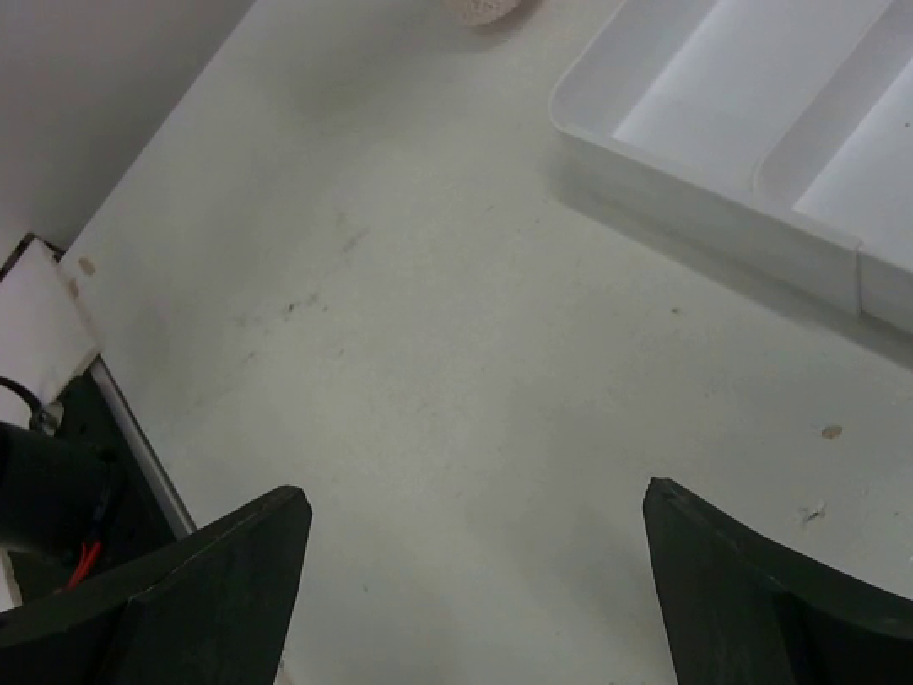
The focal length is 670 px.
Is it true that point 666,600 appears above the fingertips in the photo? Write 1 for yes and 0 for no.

0

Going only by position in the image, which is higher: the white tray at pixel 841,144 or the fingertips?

the white tray at pixel 841,144

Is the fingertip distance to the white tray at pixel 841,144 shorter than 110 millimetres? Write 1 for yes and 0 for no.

0

